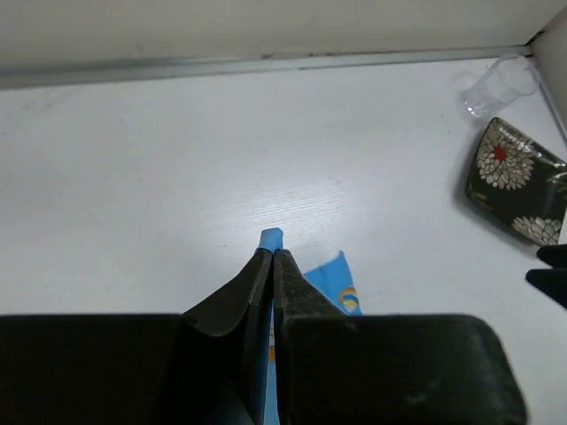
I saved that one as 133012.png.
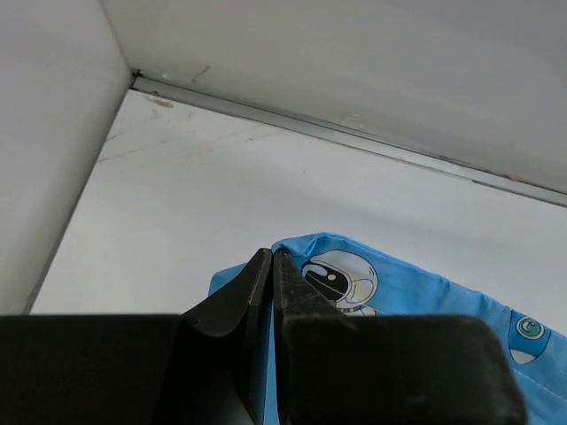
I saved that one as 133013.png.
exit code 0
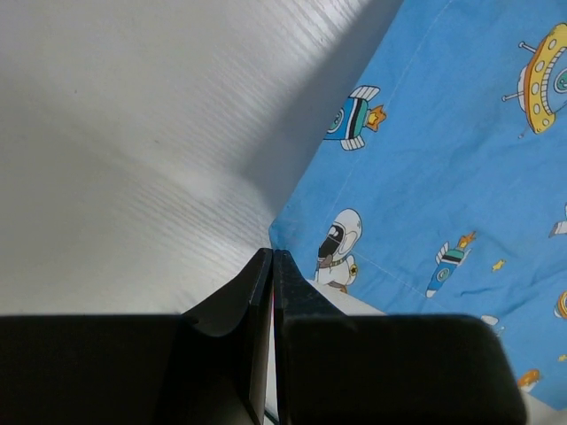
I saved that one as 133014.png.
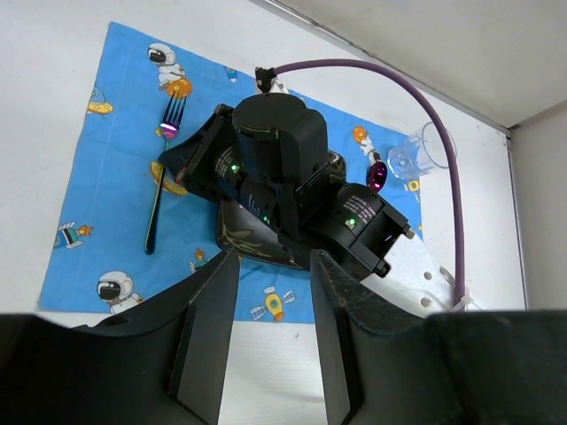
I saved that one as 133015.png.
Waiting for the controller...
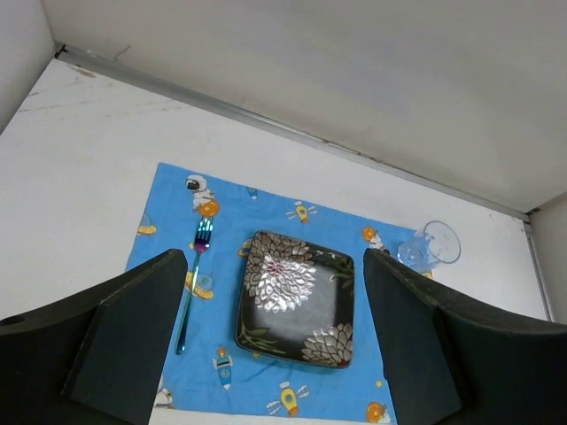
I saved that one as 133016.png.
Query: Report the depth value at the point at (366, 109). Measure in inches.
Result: 26.6 inches
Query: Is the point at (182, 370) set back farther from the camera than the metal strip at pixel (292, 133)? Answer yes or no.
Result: no
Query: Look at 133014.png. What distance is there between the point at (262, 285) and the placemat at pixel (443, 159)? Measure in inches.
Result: 5.5 inches
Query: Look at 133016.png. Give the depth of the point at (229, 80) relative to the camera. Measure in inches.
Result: 25.4 inches
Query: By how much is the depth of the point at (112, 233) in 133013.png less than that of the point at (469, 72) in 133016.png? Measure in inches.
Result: 5.6 inches
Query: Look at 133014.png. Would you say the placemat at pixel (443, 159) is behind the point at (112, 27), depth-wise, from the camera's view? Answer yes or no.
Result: yes
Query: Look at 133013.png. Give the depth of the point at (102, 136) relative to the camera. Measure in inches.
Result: 19.2 inches
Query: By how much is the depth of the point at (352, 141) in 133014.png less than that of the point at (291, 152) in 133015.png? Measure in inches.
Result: 3.3 inches
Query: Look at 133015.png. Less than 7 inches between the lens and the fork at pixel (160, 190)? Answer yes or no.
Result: no
